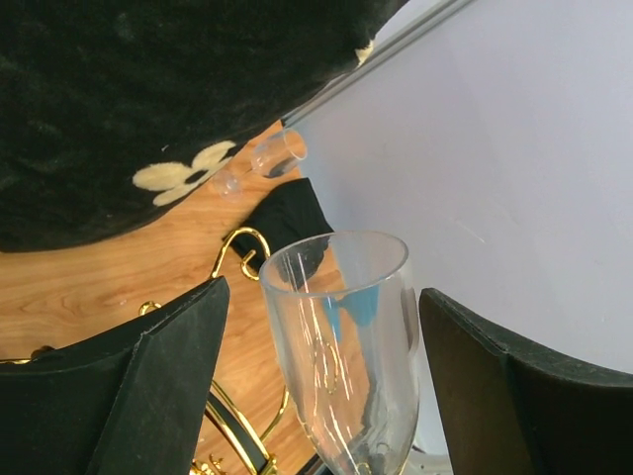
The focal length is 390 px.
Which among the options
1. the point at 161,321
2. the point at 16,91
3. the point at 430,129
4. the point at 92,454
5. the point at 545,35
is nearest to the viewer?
the point at 92,454

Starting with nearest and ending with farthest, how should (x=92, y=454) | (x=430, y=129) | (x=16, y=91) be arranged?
(x=92, y=454)
(x=16, y=91)
(x=430, y=129)

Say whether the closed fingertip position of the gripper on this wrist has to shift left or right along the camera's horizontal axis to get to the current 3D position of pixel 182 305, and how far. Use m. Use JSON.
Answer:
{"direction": "left", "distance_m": 0.039}

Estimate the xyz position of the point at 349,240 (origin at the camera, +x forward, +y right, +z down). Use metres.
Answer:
(0.156, 0.011, 0.000)

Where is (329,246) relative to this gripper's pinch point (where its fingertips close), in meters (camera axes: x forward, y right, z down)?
(0.012, 0.004, -0.016)

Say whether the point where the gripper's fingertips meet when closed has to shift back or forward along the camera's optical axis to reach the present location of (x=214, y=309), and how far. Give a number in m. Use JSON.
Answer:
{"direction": "back", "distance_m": 0.020}

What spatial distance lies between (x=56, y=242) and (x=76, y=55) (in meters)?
0.219

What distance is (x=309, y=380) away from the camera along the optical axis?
0.129 metres

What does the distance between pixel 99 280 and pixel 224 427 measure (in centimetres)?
34.3

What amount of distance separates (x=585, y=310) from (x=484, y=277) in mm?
191

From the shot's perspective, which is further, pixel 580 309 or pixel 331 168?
pixel 331 168

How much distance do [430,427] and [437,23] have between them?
0.928 metres

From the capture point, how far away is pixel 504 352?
0.266 ft

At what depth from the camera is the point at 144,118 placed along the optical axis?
0.841 ft

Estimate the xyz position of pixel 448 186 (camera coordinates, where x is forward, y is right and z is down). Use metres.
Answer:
(0.837, 0.273, -0.118)

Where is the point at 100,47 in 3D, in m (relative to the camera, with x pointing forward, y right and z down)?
(0.214, -0.125, -0.109)

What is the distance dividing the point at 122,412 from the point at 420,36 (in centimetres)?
91.7

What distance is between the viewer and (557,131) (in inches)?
28.25

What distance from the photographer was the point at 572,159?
28.01 inches

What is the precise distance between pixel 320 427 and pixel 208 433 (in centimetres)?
48.1

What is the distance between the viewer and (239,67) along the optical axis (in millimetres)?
250

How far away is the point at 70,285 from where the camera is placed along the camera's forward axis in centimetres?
47.1

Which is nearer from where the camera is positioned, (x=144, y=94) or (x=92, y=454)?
(x=92, y=454)

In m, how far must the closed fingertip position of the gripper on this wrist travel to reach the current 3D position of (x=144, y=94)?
0.183

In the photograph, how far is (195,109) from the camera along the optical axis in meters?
0.266

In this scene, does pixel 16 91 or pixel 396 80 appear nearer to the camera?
pixel 16 91

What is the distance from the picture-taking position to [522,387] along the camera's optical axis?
2.70 inches
